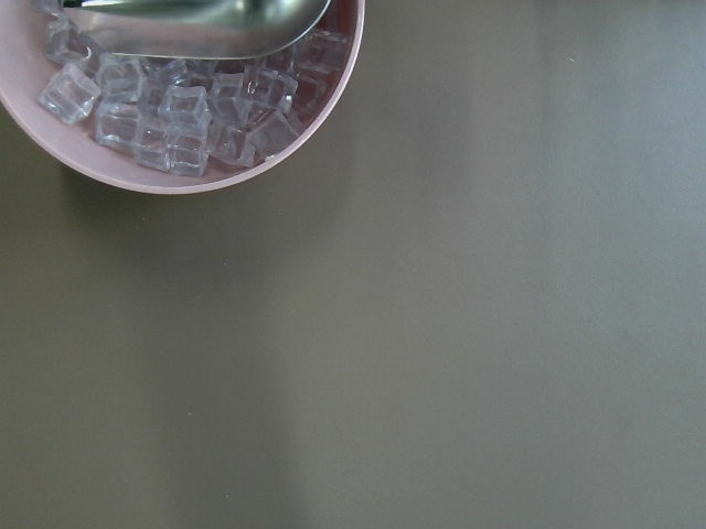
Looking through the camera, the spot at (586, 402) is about three hundred seventy millimetres away.
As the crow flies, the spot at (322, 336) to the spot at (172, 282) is one hundred eleven millimetres.
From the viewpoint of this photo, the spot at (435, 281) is three hundred sixty-four millimetres away.
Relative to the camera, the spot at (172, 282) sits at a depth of three hundred fifty-five millimetres.
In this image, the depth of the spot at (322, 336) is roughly three hundred sixty-one millimetres.
